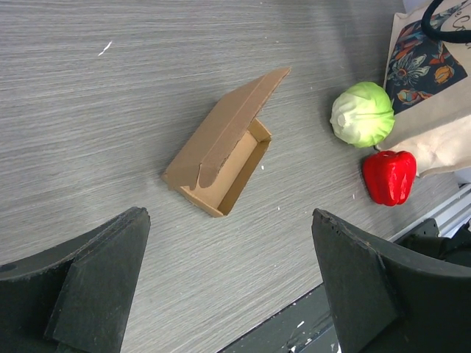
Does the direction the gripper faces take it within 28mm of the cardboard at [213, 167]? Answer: No.
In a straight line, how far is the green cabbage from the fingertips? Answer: That's about 344mm.
